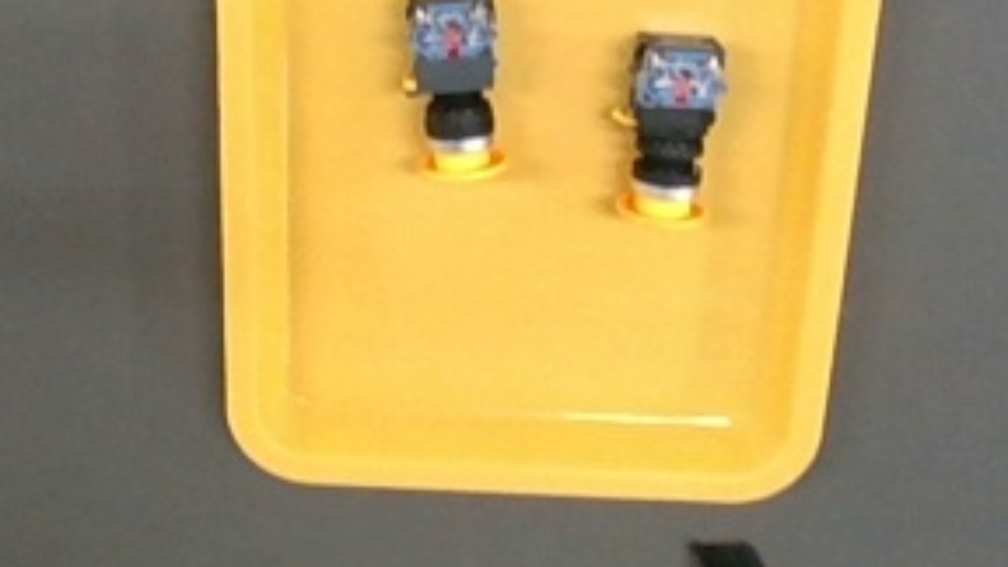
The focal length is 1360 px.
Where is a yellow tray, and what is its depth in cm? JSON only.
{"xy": [491, 337], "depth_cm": 62.4}
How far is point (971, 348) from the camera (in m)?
0.61
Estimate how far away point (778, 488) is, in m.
0.61
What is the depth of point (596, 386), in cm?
62.8
